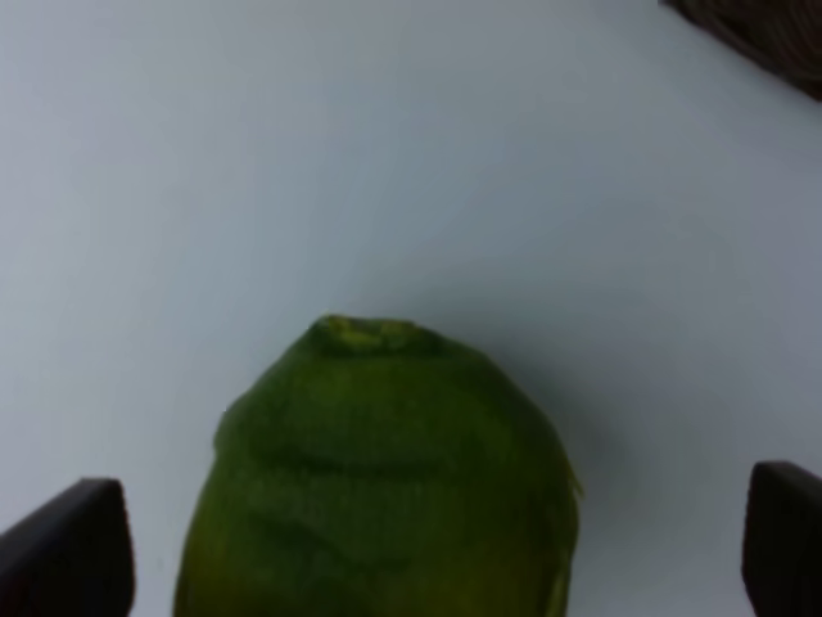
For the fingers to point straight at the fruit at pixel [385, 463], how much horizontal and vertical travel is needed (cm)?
left: 0.8, up: 1.5
